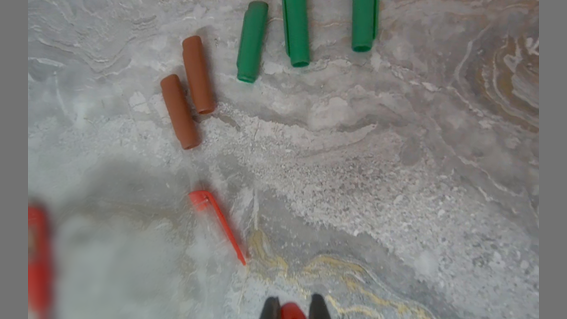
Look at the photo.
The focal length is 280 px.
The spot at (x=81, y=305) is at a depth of 198 mm.
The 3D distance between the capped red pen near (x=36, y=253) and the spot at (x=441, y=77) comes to 277 mm.
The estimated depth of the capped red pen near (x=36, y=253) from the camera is 197 mm.
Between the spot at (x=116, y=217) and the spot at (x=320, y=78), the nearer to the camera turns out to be the spot at (x=320, y=78).
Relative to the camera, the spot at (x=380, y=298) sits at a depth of 154 mm.
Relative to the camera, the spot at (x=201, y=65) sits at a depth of 166 mm.
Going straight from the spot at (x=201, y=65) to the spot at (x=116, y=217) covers 112 mm.
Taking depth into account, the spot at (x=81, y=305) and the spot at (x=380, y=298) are 198 mm apart.
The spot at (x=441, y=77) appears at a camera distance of 145 mm.
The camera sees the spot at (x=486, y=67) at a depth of 141 mm.
